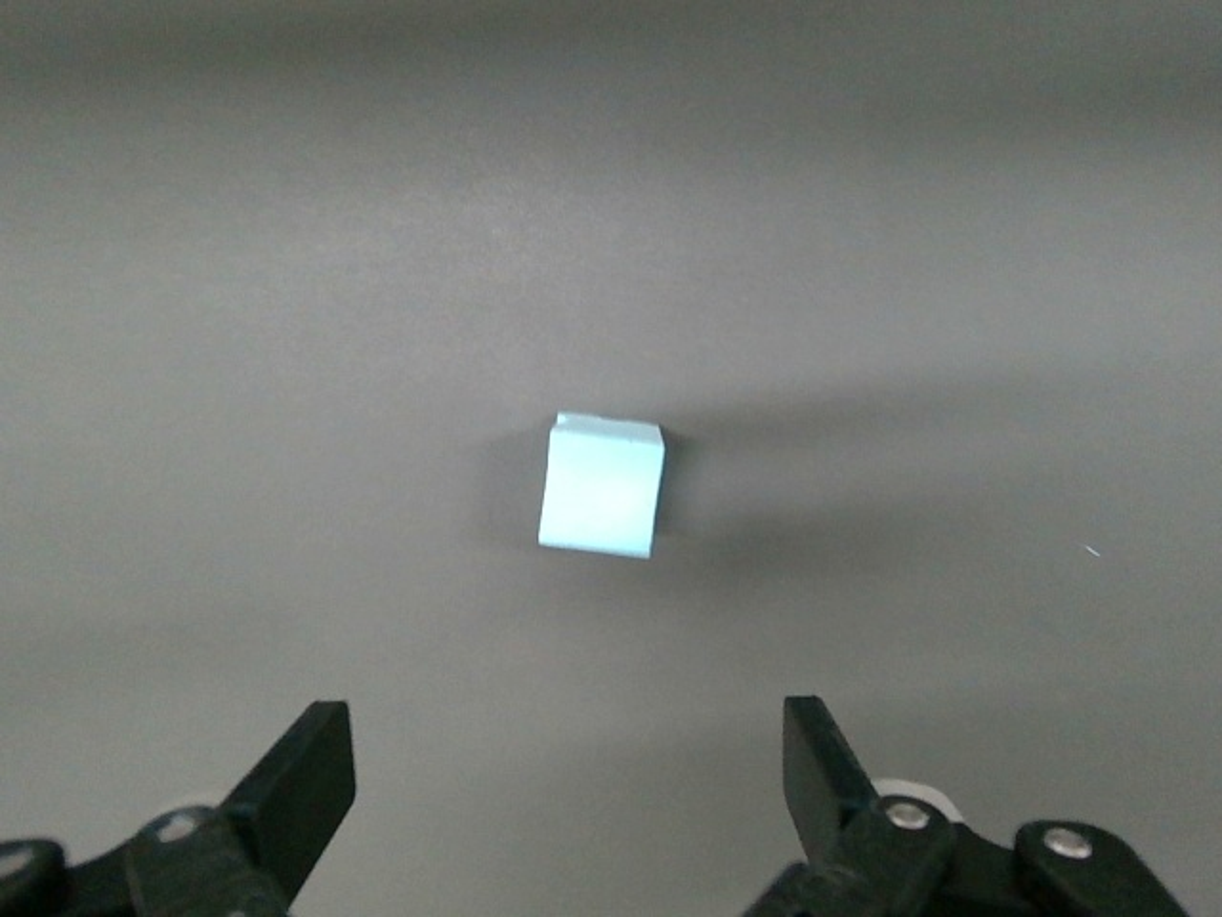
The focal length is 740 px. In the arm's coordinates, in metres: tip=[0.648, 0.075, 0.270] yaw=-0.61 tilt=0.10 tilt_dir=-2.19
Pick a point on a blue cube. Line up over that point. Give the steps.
Blue cube: at (606, 488)
Where the gripper would land: (596, 515)
Offset right in the picture ≈ 0.005 m
Offset up in the picture ≈ 0.013 m
Picture right, in the arm's axes = (cos(yaw), sin(yaw)) = (cos(-0.61), sin(-0.61)) = (0.820, -0.573)
Picture up, in the arm's axes = (-sin(yaw), cos(yaw)) = (0.573, 0.820)
Move = offset right * picture right + offset up * picture up = 0.005 * (0.820, -0.573) + 0.013 * (0.573, 0.820) = (0.012, 0.008) m
New position = tip + move = (0.648, 0.075) + (0.012, 0.008) = (0.660, 0.083) m
Length of the move = sqrt(0.012^2 + 0.008^2) = 0.014 m
Lined up before the move (within 0.02 m)? 0.014 < 0.02, so yes
